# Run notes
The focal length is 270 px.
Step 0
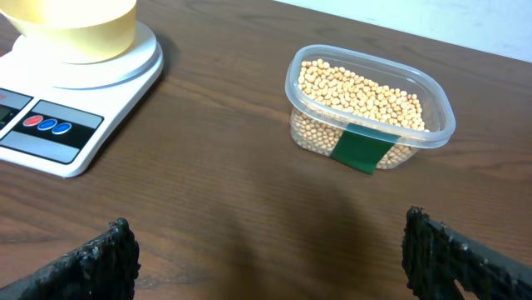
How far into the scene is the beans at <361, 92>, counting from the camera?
Around 0.289 m.
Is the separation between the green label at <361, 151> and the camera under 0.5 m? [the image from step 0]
Yep.
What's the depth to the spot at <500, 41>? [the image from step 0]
Around 0.511 m.
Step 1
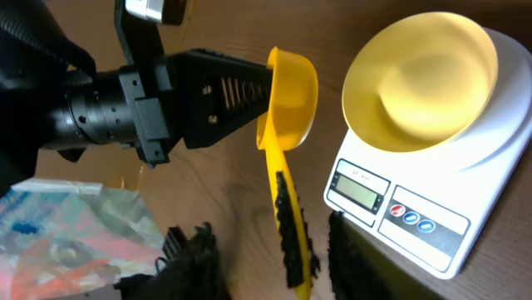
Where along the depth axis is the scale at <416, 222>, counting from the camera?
Around 0.255 m.
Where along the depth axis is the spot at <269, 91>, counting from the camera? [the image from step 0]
Around 0.351 m.
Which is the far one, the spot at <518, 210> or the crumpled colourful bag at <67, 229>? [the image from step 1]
The crumpled colourful bag at <67, 229>.
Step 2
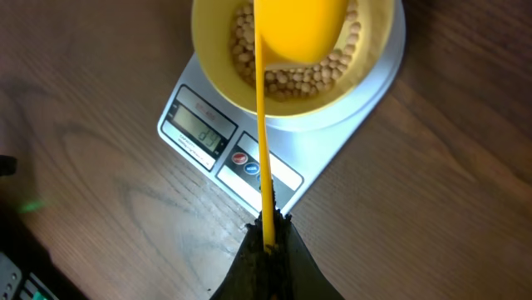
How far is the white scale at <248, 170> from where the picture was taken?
Around 0.242 m.
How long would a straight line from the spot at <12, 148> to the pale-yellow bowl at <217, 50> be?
Around 0.343 m.
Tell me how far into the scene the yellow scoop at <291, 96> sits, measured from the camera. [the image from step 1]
Around 0.156 m.
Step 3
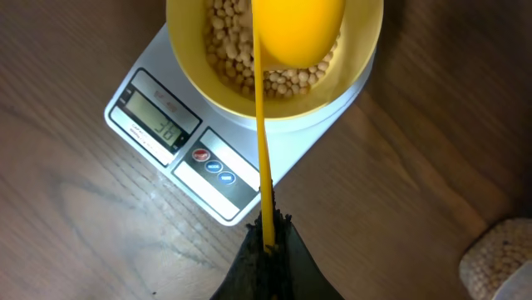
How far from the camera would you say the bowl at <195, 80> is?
Around 0.157 m.
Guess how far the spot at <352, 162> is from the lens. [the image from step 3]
Around 0.238 m.
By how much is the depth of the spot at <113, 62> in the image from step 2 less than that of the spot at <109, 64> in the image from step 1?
0.451 m.
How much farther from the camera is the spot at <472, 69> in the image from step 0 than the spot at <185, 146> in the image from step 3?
0.248 m.
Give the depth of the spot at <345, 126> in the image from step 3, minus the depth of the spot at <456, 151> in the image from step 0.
-0.095 m.
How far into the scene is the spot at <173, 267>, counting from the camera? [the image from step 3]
Around 0.263 m.
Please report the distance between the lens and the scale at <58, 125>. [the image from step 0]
Around 0.242 m.
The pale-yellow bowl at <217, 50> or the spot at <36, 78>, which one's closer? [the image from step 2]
The pale-yellow bowl at <217, 50>.
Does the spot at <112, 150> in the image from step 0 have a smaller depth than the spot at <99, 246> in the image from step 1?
Yep.
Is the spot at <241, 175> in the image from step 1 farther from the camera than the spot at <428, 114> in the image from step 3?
Yep.
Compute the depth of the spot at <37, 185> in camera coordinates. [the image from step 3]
Around 0.260 m.
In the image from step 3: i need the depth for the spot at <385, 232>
Around 0.245 m.
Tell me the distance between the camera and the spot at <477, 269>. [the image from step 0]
Around 0.064 m.
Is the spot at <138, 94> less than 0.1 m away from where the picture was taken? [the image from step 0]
Nope.
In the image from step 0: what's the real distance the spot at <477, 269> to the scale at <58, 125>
Around 0.300 m.
